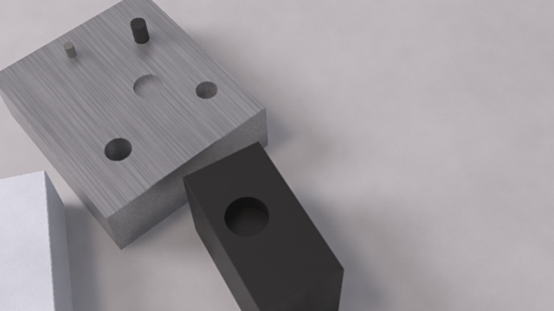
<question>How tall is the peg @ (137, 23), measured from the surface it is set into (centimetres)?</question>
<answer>About 1.3 cm.</answer>
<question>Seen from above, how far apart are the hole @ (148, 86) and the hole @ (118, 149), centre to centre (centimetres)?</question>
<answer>About 4.4 cm.</answer>
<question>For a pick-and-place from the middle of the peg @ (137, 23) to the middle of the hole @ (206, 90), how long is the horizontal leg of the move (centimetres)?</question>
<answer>About 5.6 cm.</answer>
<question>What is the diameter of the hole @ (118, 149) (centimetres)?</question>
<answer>About 1.5 cm.</answer>
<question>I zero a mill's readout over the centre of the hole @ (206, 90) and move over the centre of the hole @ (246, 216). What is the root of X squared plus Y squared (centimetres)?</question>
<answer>About 9.5 cm.</answer>
